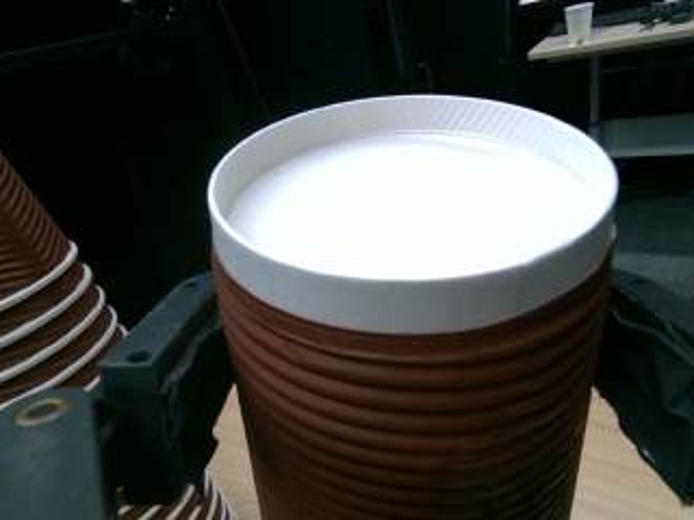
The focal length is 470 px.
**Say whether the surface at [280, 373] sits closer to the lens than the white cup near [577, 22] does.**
yep

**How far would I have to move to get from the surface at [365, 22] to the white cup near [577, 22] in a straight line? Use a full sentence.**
As the crow flies, the surface at [365, 22] to the white cup near [577, 22] is 0.63 metres.

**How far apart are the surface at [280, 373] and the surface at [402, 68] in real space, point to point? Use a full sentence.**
The Euclidean distance from the surface at [280, 373] to the surface at [402, 68] measures 2.15 metres.

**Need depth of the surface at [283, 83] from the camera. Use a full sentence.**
The estimated depth of the surface at [283, 83] from the camera is 1.67 metres.

